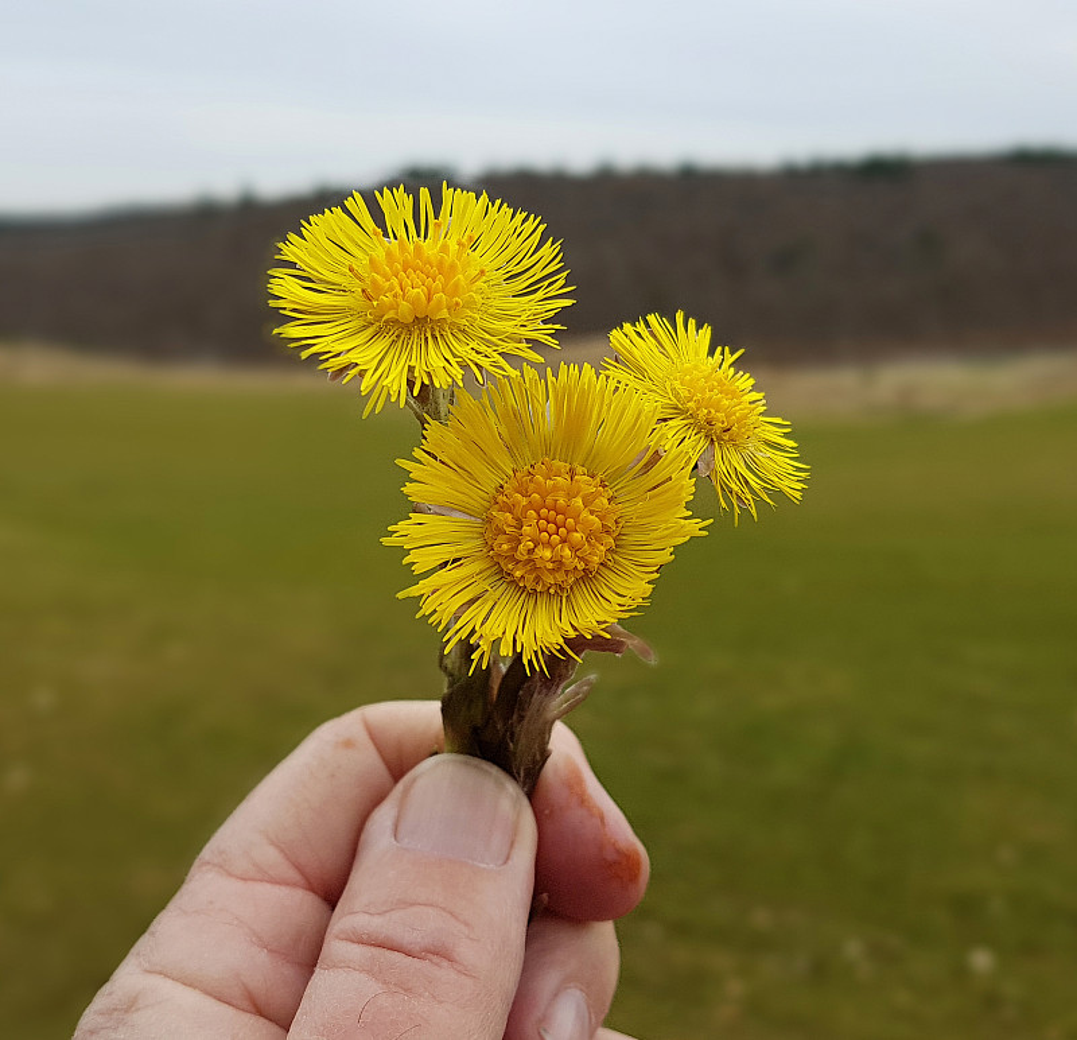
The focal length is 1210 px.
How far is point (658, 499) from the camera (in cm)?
11.9
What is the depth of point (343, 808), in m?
0.178
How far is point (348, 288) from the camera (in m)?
0.123
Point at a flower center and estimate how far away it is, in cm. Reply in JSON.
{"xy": [551, 526], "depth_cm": 11.9}
